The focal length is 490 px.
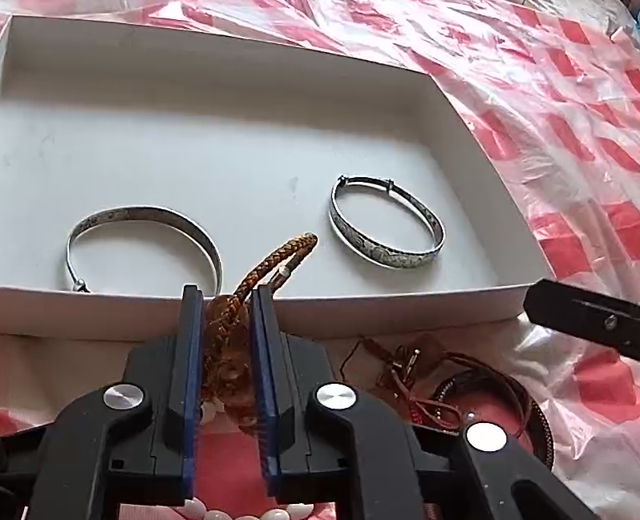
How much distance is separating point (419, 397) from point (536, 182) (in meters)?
0.217

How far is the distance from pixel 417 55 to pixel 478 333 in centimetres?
28.9

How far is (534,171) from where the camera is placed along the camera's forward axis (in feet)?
1.167

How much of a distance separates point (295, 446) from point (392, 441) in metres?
0.016

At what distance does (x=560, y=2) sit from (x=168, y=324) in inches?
41.56

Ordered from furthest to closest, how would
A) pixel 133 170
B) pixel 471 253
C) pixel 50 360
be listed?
pixel 471 253 → pixel 133 170 → pixel 50 360

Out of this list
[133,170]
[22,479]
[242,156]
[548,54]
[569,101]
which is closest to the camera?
[22,479]

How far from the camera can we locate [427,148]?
341 mm

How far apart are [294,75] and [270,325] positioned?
0.252 meters

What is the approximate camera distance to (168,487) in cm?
6.9

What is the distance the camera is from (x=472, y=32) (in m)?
0.570

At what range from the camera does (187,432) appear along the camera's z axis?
0.076m

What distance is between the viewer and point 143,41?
0.261 meters

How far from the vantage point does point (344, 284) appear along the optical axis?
23.9 centimetres

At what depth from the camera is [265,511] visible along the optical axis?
158 mm

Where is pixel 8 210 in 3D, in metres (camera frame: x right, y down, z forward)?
(-0.137, -0.018, 0.188)

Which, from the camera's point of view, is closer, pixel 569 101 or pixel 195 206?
pixel 195 206

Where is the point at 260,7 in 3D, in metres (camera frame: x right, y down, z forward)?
(-0.051, -0.239, 0.426)

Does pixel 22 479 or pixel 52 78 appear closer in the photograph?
pixel 22 479

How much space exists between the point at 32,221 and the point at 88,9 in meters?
0.248

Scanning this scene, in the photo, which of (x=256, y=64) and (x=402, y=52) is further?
(x=402, y=52)

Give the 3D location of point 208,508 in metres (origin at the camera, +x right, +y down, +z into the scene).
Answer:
(-0.033, 0.087, 0.152)

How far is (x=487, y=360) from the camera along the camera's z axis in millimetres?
243
